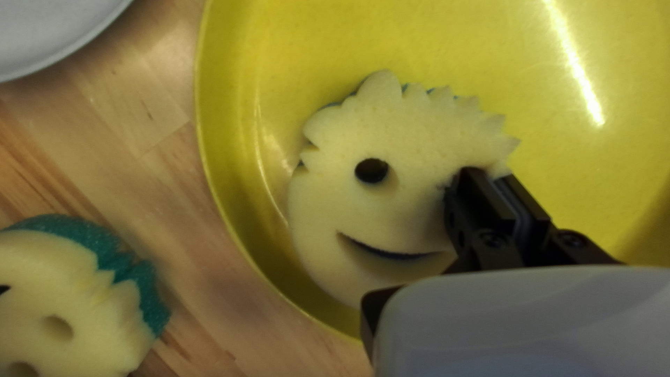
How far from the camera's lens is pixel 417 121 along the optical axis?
0.141m

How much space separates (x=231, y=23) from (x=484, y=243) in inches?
5.19

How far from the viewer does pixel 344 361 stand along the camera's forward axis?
8.97 inches

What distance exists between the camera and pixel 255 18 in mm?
163

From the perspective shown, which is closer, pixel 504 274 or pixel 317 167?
pixel 504 274

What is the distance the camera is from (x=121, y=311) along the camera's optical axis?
178 millimetres

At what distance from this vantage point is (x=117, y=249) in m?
0.201

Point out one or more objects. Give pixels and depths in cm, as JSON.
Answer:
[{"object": "green-backed sponge", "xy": [94, 310], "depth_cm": 17.0}]

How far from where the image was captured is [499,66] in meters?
0.172

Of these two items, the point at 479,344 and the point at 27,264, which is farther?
the point at 27,264

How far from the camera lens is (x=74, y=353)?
178mm

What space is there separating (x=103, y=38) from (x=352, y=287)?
16.3 cm

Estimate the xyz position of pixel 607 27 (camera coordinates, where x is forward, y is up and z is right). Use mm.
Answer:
(167, 76, 123)

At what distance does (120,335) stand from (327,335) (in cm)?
10.9

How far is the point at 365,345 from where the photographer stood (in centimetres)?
9.6

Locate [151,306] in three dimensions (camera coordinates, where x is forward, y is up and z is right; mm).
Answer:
(203, -60, -100)

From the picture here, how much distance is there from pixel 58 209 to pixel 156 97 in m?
0.084

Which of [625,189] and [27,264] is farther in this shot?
[625,189]
